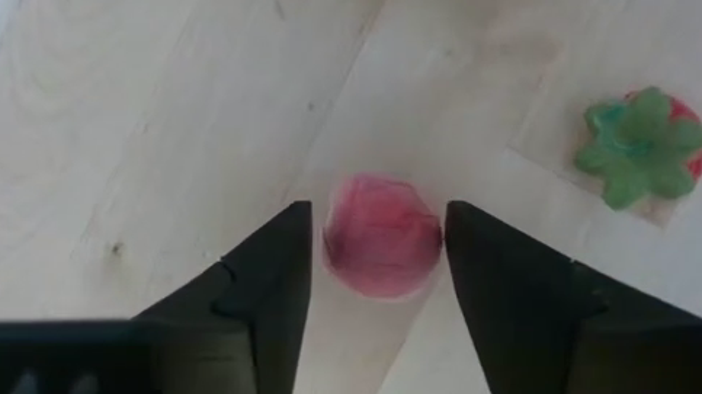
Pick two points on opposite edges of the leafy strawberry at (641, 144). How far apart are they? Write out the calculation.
Physical size ≈ 2.6 cm
Opposite edges: (631, 94), (652, 195)
Size in pixels = √((652 - 631)² + (195 - 94)²) = 103 px
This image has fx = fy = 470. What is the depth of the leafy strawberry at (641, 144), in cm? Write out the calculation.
Depth = focal length · physical size / size in pixels = 470 · 2.6 / 103 = 11.9 cm
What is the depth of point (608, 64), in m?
0.125
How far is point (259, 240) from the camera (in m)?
0.083
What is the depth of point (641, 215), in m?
0.124
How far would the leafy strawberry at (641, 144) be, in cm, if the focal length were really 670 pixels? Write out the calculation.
Depth = focal length · physical size / size in pixels = 670 · 2.6 / 103 = 16.9 cm
